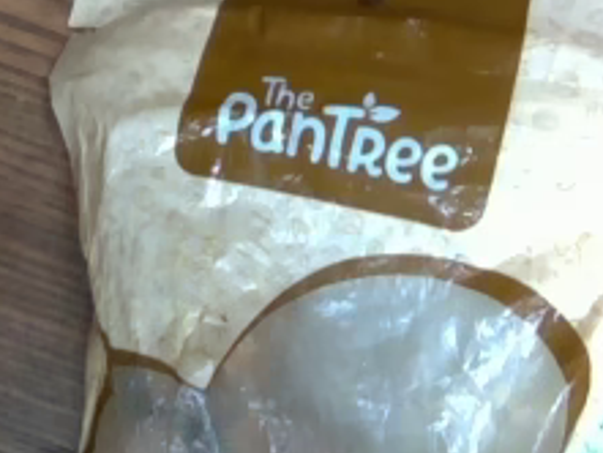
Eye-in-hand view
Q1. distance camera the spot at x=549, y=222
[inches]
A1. It's roughly 8.0 in from the lens.

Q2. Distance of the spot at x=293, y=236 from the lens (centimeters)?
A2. Looks like 20.8 cm.

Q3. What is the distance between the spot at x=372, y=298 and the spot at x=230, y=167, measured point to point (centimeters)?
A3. My estimate is 4.4 cm.

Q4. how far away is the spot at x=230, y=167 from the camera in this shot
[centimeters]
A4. The depth is 20.9 cm.

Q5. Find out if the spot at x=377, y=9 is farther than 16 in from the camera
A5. no

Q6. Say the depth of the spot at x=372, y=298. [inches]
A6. Roughly 8.1 in from the viewpoint.

